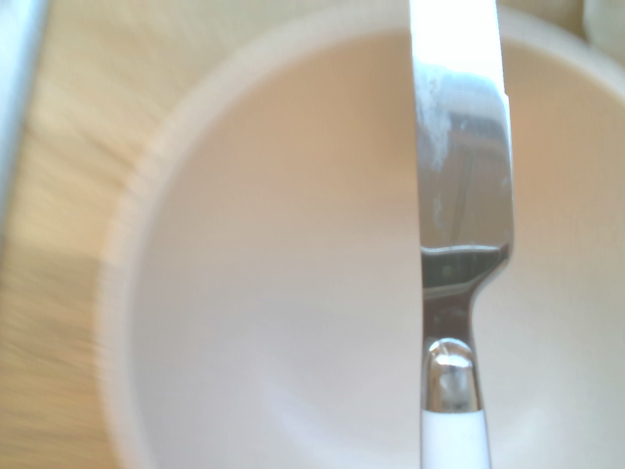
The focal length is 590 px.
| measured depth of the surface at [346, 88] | 19.9 centimetres |
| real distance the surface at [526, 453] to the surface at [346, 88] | 16.1 centimetres |
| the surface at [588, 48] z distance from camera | 26.1 centimetres |
